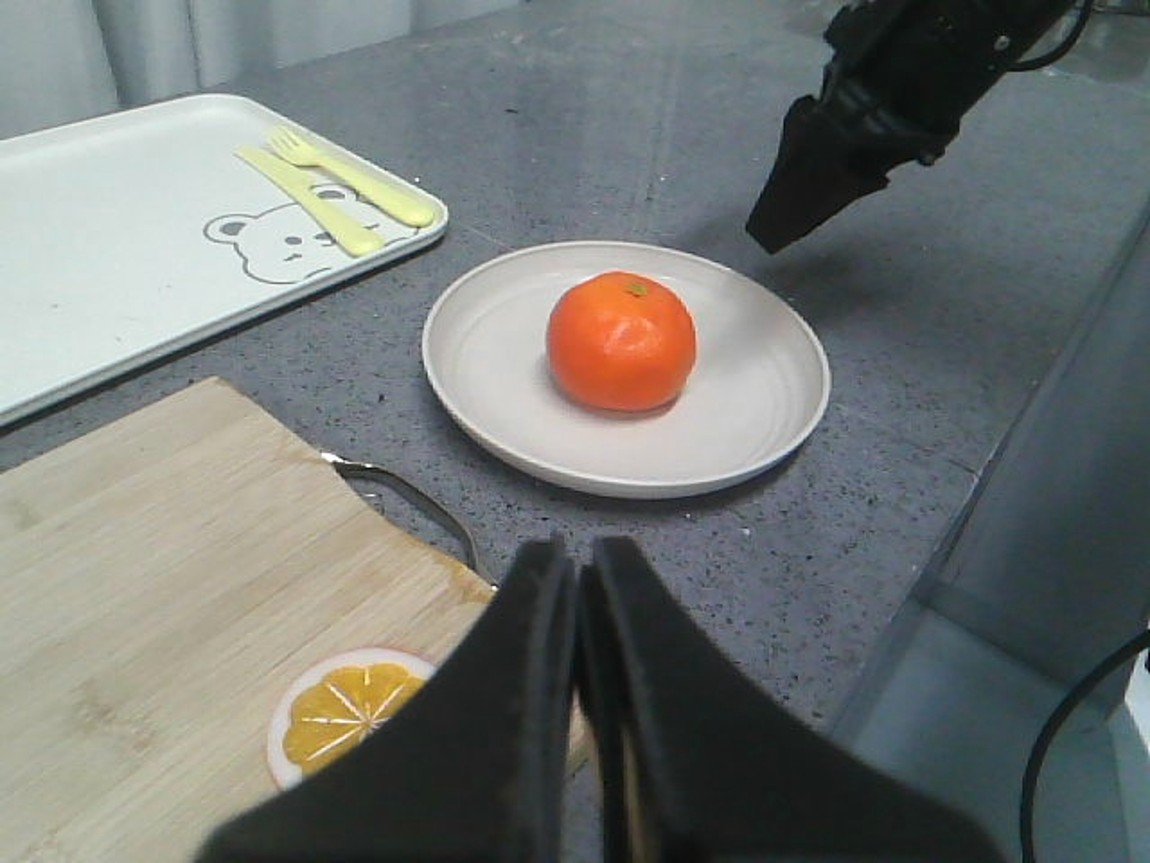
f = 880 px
**Question:** Tell me how far into the scene the orange near (620, 331) sits, measured from the camera.
**Answer:** The distance between the lens and the orange near (620, 331) is 40.6 centimetres.

**Question:** Quick one: is the orange near (620, 331) under 20 centimetres wide? Write 1 for yes and 0 for no.
**Answer:** 1

**Question:** What is the true 3D distance from the orange near (620, 331) to the tray near (146, 234)?
**Answer:** Taking depth into account, the orange near (620, 331) and the tray near (146, 234) are 30.3 centimetres apart.

**Question:** what is distance of the tray near (146, 234) to the camera
**Answer:** The distance between the camera and the tray near (146, 234) comes out to 52.1 centimetres.

